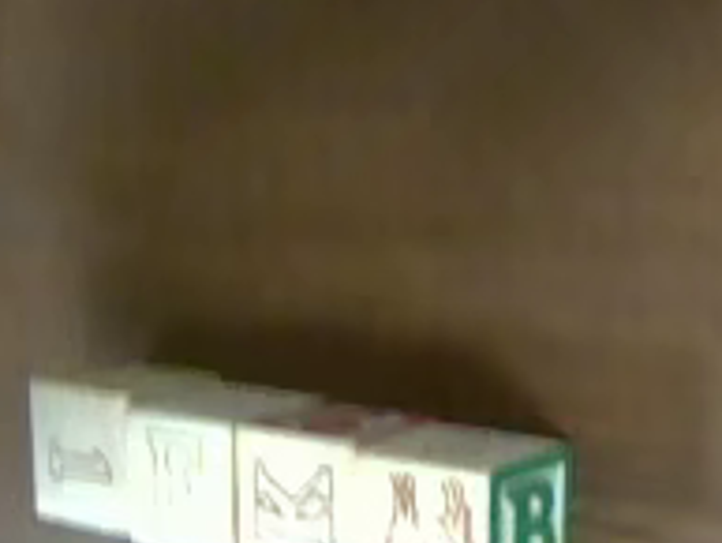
From this vantage point, how far off is point column 394, row 219?
26.0 centimetres
Is point column 518, row 256 further away from the camera than point column 9, row 451? Answer yes or no.
No
How far do you reckon point column 473, row 260 is from point column 9, row 451?
15.8 centimetres
